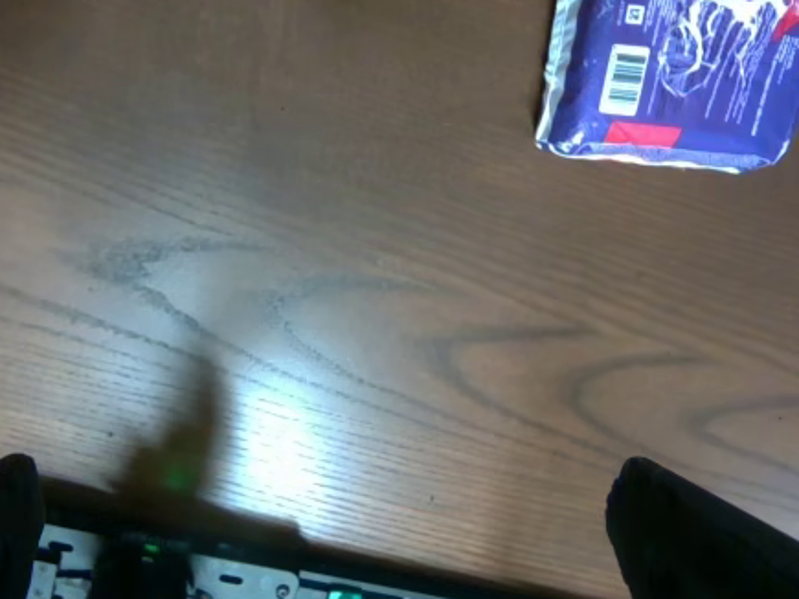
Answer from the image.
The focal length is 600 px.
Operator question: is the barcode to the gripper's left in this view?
no
